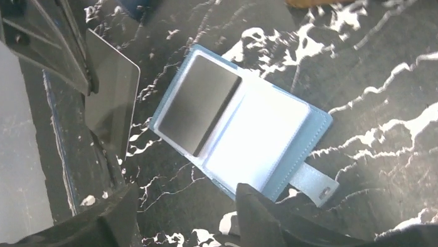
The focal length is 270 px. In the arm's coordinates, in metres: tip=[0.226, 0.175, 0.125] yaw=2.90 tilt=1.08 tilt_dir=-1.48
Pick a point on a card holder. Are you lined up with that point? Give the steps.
Card holder: pixel (265, 134)
Spot straight below the gripper: (247, 185)
Gap right in the picture ~ 0.023 m
Gap up in the picture ~ 0.042 m
Picture right, in the arm's axes = (cos(yaw), sin(yaw)) = (cos(2.90), sin(2.90)) = (-0.971, 0.239)
Picture up, in the arm's axes = (-sin(yaw), cos(yaw)) = (-0.239, -0.971)
Move = gap right * picture right + gap up * picture up = 0.023 * (-0.971, 0.239) + 0.042 * (-0.239, -0.971) = (-0.032, -0.035) m
Goal = tip + move = (0.226, 0.175) + (-0.032, -0.035) = (0.194, 0.140) m
Distance to move = sqrt((-0.032)**2 + (-0.035)**2) = 0.047 m
Lined up (within 0.02 m)? 0.047 >= 0.02, so no
